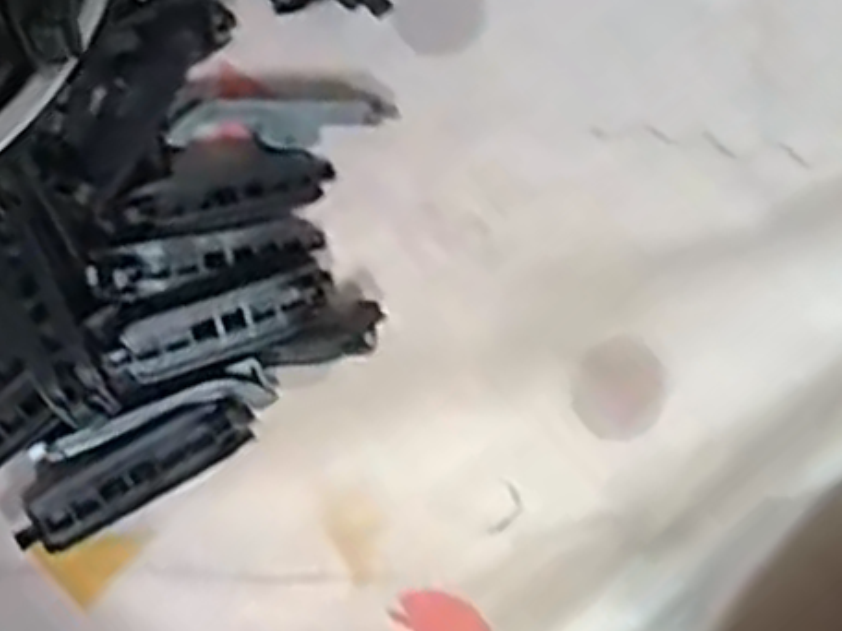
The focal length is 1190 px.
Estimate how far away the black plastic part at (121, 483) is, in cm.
36.2
